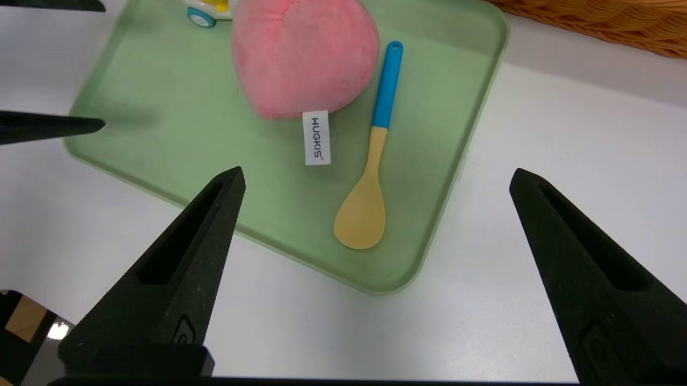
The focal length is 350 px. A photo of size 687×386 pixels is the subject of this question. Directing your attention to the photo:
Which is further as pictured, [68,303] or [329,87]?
[68,303]

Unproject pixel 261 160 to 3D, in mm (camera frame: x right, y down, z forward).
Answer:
(-79, -32, 321)

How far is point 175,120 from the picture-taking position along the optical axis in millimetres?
345

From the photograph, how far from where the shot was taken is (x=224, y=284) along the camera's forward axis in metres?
0.308

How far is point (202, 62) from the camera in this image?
0.352 m

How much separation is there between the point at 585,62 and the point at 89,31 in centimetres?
50.4

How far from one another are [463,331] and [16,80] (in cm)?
53.5

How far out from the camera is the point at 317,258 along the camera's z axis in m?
0.296

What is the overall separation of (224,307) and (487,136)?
270 mm

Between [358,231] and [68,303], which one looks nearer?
[358,231]

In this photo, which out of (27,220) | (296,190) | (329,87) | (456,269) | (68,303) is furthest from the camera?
(27,220)

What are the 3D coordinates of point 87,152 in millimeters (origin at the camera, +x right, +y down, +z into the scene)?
(-267, -44, 356)

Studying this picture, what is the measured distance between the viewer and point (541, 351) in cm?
25.6

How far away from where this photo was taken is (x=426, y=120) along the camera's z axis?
302mm

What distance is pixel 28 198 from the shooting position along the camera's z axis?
361 mm

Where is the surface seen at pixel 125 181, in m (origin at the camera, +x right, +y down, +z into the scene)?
(-0.217, -0.014, 0.340)

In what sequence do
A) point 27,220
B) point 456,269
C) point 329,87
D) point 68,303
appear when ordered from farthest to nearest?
point 27,220 → point 68,303 → point 456,269 → point 329,87

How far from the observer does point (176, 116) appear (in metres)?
0.346

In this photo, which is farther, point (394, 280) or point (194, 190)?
point (194, 190)

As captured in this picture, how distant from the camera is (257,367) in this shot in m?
0.290

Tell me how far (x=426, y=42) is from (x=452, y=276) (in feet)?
0.681

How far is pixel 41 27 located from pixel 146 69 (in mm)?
162

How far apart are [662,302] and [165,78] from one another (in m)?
0.407
